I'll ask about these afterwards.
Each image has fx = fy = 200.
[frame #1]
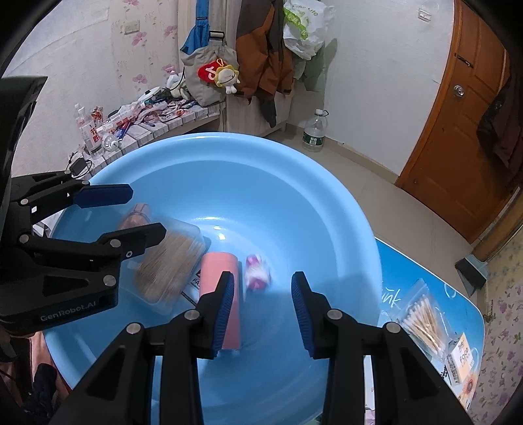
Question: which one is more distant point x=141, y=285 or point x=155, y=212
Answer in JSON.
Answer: {"value": "point x=155, y=212"}

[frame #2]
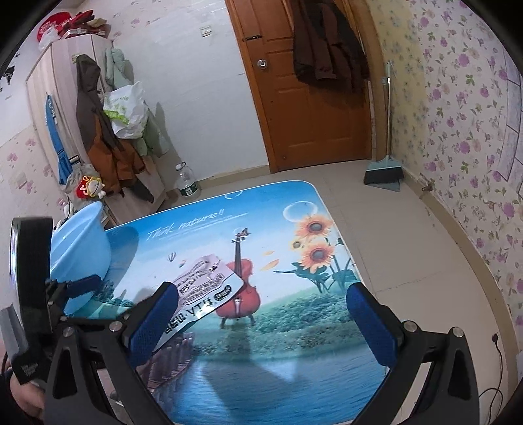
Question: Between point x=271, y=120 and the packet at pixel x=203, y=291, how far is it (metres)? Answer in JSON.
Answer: {"value_m": 1.443}

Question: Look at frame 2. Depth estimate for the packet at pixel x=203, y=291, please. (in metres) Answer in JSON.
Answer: {"value_m": 0.196}

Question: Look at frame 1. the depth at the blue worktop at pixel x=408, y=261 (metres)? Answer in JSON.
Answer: {"value_m": 0.221}

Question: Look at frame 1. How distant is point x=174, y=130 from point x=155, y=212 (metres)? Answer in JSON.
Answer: {"value_m": 0.721}

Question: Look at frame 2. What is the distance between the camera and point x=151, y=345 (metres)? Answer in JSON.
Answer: {"value_m": 0.068}

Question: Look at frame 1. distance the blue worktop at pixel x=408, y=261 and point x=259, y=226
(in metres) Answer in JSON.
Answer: {"value_m": 0.213}

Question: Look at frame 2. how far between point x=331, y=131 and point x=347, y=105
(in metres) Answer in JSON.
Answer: {"value_m": 0.259}

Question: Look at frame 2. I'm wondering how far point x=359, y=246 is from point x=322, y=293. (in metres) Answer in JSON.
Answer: {"value_m": 0.819}

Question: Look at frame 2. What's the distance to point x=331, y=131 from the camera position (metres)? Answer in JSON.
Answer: {"value_m": 1.391}

